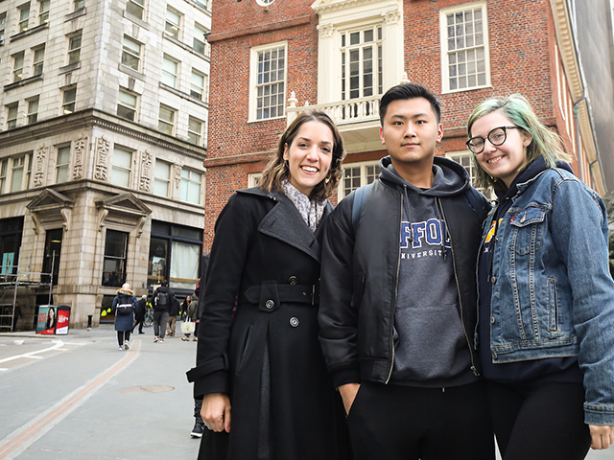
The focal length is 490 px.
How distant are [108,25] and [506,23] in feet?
74.9

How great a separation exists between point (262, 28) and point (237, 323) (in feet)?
55.2

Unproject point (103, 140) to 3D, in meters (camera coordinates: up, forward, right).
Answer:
(4.89, 26.80, -11.10)

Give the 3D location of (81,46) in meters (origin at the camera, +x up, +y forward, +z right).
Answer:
(10.68, 28.63, -13.12)

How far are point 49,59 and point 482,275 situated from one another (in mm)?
33932

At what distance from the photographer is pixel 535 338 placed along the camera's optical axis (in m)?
1.91

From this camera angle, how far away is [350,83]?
16.0 m

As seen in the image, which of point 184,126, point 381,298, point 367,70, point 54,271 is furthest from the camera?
point 184,126

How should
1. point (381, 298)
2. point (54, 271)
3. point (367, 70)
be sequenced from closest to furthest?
point (381, 298) → point (367, 70) → point (54, 271)

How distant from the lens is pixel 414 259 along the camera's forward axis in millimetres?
2226

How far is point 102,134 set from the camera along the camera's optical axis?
2685 cm

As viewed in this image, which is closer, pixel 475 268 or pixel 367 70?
pixel 475 268

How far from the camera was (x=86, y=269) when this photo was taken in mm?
25305

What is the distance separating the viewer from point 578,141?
67.9 ft

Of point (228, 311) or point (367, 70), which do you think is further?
point (367, 70)

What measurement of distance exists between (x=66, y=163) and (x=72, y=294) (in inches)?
304

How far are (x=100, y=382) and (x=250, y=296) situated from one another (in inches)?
266

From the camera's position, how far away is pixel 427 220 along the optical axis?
2.31 m

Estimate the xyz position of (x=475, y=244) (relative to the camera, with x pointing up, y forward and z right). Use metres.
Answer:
(-0.07, 2.30, 0.81)

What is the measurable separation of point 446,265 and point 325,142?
36.2 inches

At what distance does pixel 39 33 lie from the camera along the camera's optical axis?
101 feet

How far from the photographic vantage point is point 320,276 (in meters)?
2.31
